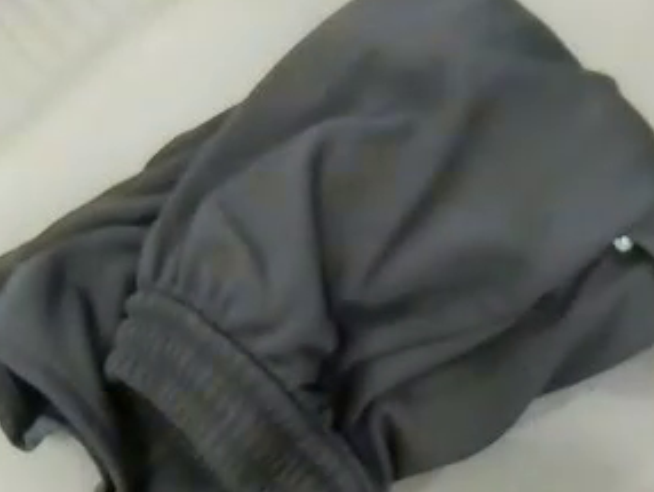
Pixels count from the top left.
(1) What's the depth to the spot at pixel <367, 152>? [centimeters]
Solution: 38.1 cm
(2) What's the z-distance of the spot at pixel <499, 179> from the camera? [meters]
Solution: 0.366 m
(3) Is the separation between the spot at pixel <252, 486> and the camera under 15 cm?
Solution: no
